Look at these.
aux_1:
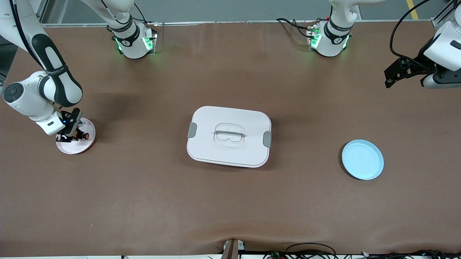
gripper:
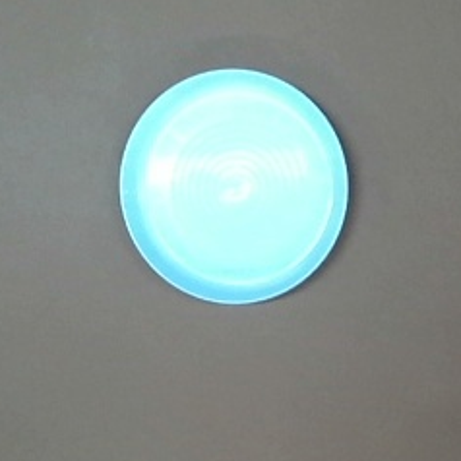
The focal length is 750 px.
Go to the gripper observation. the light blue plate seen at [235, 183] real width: 18.7 centimetres.
